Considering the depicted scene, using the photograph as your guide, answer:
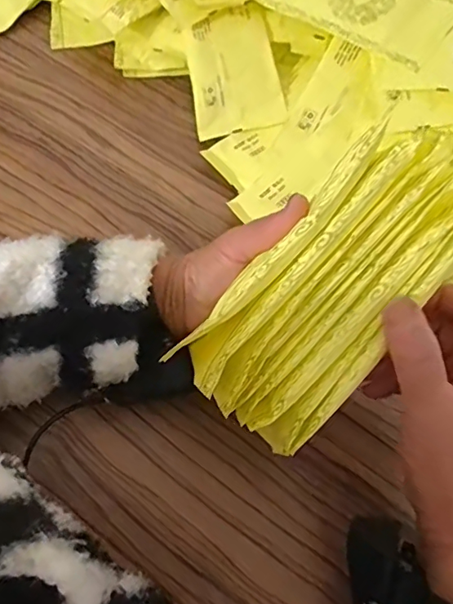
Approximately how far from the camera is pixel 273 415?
0.26 meters

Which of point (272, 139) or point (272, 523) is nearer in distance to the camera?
point (272, 523)

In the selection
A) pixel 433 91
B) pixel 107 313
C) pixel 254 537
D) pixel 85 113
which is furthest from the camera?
pixel 85 113

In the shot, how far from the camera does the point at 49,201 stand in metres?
0.45

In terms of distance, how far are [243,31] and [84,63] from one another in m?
0.17

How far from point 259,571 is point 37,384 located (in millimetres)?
201

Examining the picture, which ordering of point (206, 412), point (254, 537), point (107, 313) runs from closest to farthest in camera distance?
1. point (107, 313)
2. point (254, 537)
3. point (206, 412)

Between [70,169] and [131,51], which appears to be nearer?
[70,169]

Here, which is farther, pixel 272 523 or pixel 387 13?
pixel 387 13

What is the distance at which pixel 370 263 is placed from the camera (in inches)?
10.23

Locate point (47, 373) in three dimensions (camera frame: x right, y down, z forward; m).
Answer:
(-0.117, 0.047, 0.319)

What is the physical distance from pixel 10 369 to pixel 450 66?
0.43 m

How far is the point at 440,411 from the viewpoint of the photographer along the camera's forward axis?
9.74 inches

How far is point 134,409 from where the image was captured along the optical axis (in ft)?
1.26

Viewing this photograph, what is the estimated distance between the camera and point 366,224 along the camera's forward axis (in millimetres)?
259

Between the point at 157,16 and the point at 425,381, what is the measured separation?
46.1 centimetres

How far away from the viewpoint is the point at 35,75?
0.52 m

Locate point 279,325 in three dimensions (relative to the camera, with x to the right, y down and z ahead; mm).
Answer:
(26, 12, 255)

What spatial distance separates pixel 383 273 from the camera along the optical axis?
262mm

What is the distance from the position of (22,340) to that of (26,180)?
217 mm

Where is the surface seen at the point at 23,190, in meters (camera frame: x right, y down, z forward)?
(-0.188, -0.102, 0.457)

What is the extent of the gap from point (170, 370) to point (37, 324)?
0.286ft

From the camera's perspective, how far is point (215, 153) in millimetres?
477
